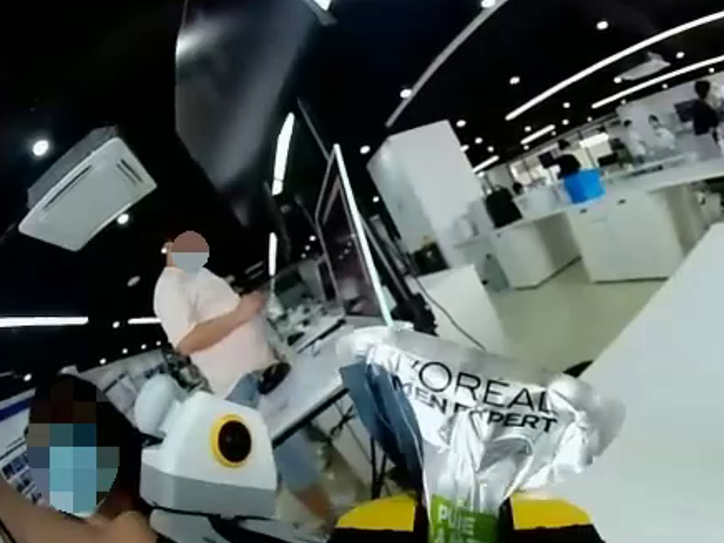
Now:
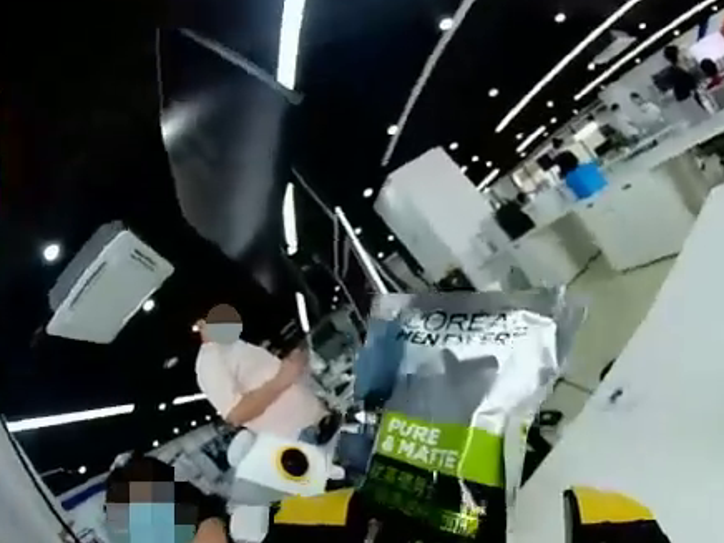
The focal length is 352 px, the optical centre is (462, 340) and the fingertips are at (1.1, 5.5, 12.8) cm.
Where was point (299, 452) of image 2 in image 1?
[242, 426]
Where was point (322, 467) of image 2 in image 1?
[266, 448]
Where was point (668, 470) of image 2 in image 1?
[632, 495]
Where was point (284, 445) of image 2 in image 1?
[224, 415]
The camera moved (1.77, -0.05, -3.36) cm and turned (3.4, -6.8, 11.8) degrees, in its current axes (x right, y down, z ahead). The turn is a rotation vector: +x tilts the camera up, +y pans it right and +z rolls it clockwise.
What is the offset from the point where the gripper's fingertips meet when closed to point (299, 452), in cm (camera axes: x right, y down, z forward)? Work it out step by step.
Same point in image 1: (242, 426)
Lens distortion: too large to triangulate
Estimated depth ~ 22.6 cm
Right of the camera ~ -11.8 cm
Down from the camera ~ 8.1 cm
From the fingertips = (right, down, depth) - fingertips = (-11.8, 8.1, 22.6) - (1.1, 5.5, 12.8) = (-12.9, 2.6, 9.8) cm
Between the fingers? no
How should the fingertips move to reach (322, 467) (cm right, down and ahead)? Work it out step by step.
Same point in image 1: (266, 448)
Lens distortion: too large to triangulate
Estimated depth ~ 23.0 cm
Right of the camera ~ -10.2 cm
Down from the camera ~ 9.3 cm
From the fingertips = (right, down, depth) - fingertips = (-10.2, 9.3, 23.0) - (1.1, 5.5, 12.8) = (-11.3, 3.8, 10.2) cm
Between the fingers? no
